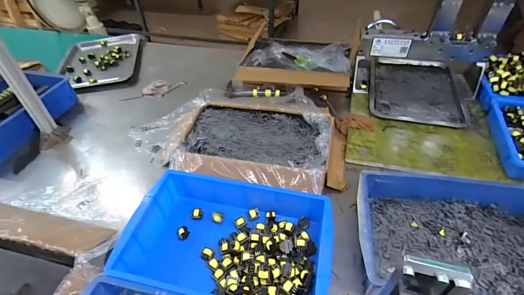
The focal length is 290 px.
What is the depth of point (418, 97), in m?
0.902
